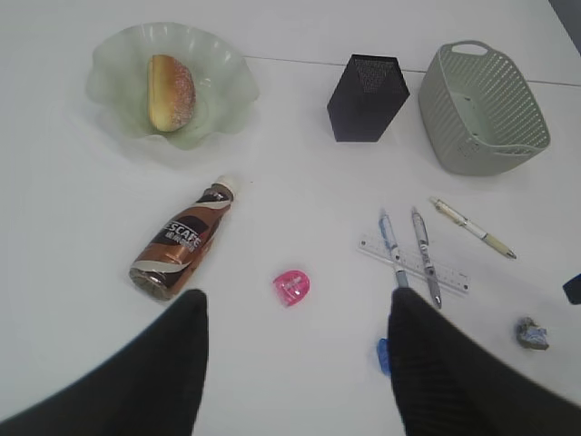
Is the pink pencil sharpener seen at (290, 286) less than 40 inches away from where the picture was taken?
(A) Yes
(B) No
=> A
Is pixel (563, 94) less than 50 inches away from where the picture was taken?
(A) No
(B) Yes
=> B
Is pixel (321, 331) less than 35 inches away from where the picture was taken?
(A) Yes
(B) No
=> A
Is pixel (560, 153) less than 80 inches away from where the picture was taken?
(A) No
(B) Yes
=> B
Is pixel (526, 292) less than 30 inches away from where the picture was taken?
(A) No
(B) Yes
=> B
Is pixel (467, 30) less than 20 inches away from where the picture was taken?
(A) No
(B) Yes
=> A
